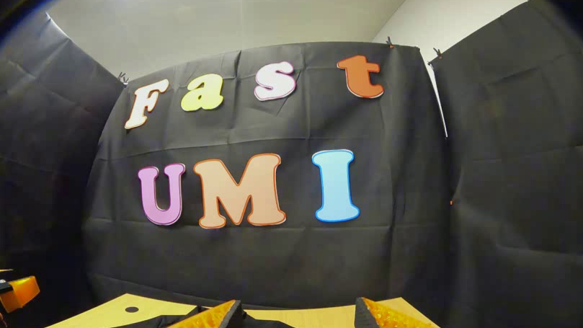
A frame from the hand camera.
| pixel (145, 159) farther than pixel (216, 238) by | 15.7 cm |
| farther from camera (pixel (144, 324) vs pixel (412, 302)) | pixel (412, 302) |
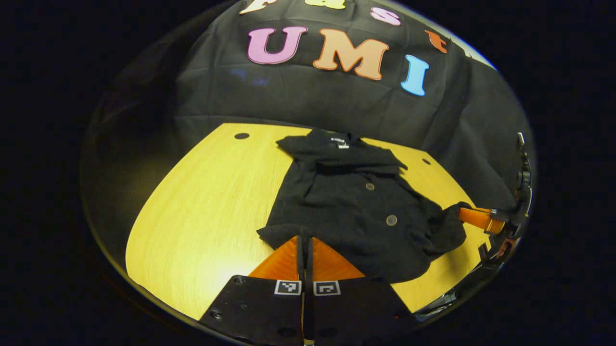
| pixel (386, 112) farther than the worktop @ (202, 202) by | 42.0 cm |
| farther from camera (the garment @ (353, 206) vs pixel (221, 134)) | pixel (221, 134) |
